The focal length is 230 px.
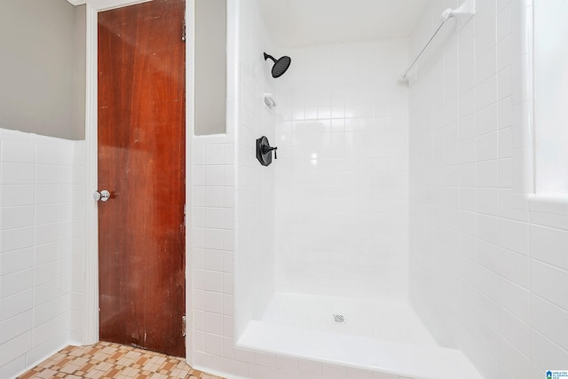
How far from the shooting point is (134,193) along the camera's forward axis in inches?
51.6

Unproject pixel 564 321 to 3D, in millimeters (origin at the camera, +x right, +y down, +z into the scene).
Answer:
(775, 366, 628)

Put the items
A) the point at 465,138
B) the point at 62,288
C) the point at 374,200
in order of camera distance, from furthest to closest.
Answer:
the point at 374,200, the point at 62,288, the point at 465,138

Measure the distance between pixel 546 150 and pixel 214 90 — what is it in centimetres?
133

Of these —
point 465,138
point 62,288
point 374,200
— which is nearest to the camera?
point 465,138

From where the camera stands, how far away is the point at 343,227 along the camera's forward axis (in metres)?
1.85

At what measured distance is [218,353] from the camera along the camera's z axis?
1147 millimetres

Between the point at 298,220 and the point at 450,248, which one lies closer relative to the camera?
the point at 450,248

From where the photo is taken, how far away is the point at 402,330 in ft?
4.79

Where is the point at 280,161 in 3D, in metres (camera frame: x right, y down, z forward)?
(-0.03, -0.24, 1.92)

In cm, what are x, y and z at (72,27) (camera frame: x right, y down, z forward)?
(-128, -98, 137)

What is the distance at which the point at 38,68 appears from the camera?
122cm

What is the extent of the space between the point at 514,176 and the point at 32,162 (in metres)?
2.16

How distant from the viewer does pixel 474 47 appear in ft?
3.31

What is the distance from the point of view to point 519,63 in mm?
762

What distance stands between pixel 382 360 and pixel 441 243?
2.28ft

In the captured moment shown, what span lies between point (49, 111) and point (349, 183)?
1961 mm

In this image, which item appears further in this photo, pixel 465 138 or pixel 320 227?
pixel 320 227

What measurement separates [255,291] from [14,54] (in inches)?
70.0

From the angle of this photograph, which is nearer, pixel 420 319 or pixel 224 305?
pixel 224 305

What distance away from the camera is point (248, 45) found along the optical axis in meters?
1.30

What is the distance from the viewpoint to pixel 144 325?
4.27ft

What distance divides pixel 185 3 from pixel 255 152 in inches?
34.3
